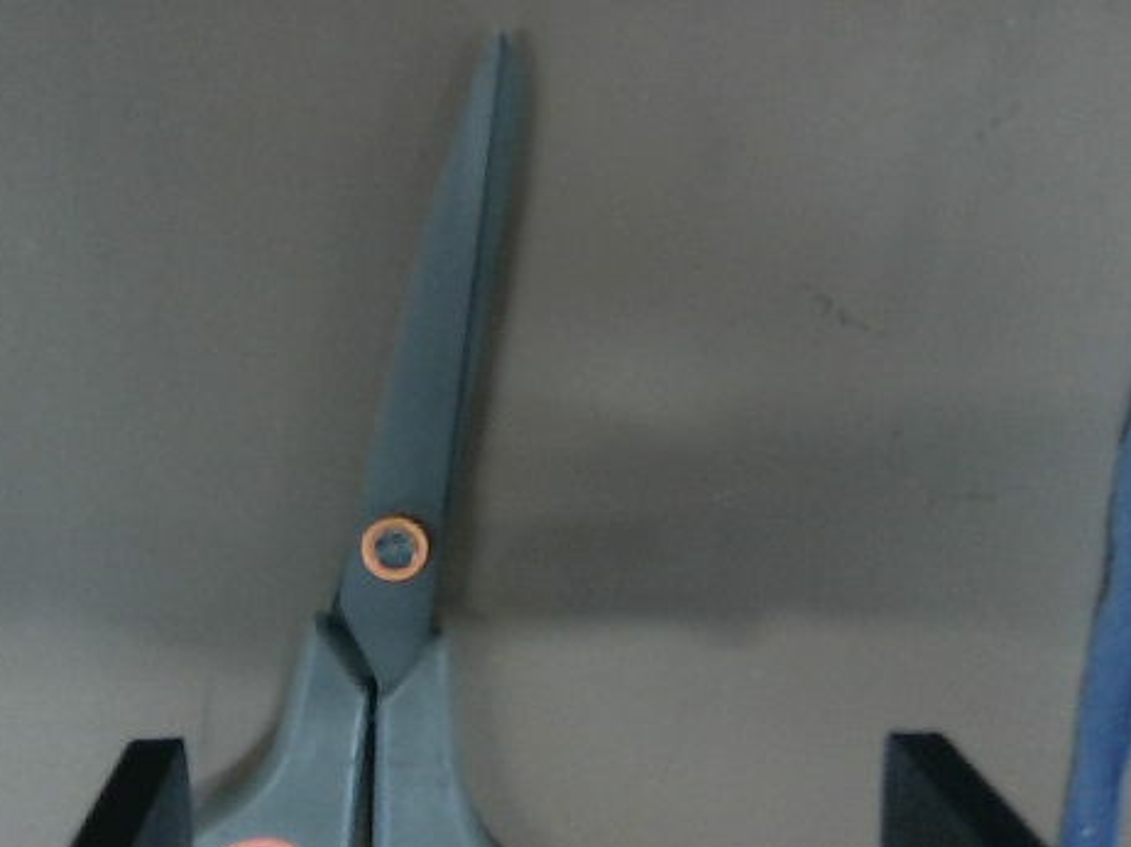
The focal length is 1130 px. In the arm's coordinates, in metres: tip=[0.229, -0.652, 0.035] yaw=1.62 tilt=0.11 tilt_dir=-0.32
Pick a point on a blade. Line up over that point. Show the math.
Blade: pixel (388, 615)
Going straight down, the gripper lands at: (520, 650)
Error right in the image ≈ -0.022 m
Error up in the image ≈ 0.010 m
Image right, in the arm's axes = (cos(yaw), sin(yaw)) = (cos(1.62), sin(1.62)) = (-0.049, 0.999)
Image up, in the arm's axes = (-sin(yaw), cos(yaw)) = (-0.999, -0.049)
Move = error right * image right + error up * image up = -0.022 * (-0.049, 0.999) + 0.010 * (-0.999, -0.049) = (-0.009, -0.022) m
Goal = tip + move = (0.229, -0.652) + (-0.009, -0.022) = (0.220, -0.674) m
Distance to move = sqrt((-0.009)^2 + (-0.022)^2) = 0.024 m
Lined up already (within 0.02 m)? 0.024 >= 0.02, so no
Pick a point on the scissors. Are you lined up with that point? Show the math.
Scissors: pixel (353, 787)
Going straight down, the gripper lands at: (520, 650)
Error right in the image ≈ -0.028 m
Error up in the image ≈ -0.020 m
Image right, in the arm's axes = (cos(yaw), sin(yaw)) = (cos(1.62), sin(1.62)) = (-0.049, 0.999)
Image up, in the arm's axes = (-sin(yaw), cos(yaw)) = (-0.999, -0.049)
Move = error right * image right + error up * image up = -0.028 * (-0.049, 0.999) + (-0.020) * (-0.999, -0.049) = (0.021, -0.027) m
Goal = tip + move = (0.229, -0.652) + (0.021, -0.027) = (0.250, -0.679) m
Distance to move = sqrt(0.021^2 + (-0.027)^2) = 0.034 m
Lined up (within 0.02 m)? 0.034 >= 0.02, so no
